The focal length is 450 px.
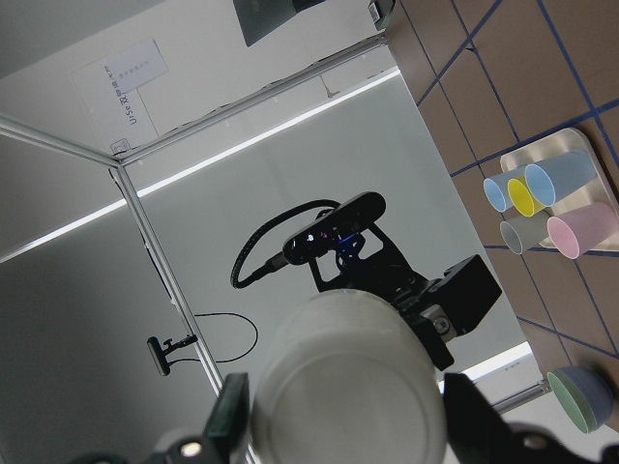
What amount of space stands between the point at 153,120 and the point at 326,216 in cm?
245.1

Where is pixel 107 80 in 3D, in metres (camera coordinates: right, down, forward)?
(-1.149, -0.855, 2.534)

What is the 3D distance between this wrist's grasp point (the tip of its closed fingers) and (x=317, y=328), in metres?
0.025

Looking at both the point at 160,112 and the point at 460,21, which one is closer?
the point at 460,21

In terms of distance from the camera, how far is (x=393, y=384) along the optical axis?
0.497 feet

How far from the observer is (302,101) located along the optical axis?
2.535 m

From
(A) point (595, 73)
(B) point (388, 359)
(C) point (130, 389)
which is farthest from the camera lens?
(C) point (130, 389)

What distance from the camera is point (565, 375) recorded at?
102.3 centimetres

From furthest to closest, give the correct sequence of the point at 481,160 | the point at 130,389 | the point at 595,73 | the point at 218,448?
1. the point at 130,389
2. the point at 481,160
3. the point at 595,73
4. the point at 218,448

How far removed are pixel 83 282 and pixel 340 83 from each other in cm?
180.2

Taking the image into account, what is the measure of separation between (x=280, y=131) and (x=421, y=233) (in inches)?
38.59

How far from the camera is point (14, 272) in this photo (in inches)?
97.12

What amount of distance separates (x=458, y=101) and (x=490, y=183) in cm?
26.7

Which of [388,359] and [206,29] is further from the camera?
[206,29]

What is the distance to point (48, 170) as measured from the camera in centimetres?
246.4

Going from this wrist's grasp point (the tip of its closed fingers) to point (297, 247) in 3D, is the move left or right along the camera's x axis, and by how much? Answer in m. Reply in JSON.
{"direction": "left", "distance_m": 0.023}

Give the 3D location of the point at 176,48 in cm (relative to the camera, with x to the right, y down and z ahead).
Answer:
(-76.1, -103.5, 253.6)

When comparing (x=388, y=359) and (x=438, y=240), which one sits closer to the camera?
(x=388, y=359)

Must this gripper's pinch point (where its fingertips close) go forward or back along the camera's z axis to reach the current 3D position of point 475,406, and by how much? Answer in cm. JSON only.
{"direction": "back", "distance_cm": 3.3}

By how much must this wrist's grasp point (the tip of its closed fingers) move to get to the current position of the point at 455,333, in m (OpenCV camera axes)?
(0.064, -0.004, 0.079)

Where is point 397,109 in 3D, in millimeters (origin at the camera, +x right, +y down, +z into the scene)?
(487, -690, 2535)

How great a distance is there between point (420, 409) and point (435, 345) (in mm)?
68

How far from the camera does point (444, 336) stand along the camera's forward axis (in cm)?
24.4

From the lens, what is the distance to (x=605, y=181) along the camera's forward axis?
70.2 cm

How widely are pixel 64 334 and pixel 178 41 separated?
1754 mm

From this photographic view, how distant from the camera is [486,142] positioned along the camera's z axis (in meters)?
1.038

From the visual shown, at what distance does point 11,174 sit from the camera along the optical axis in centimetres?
246.4
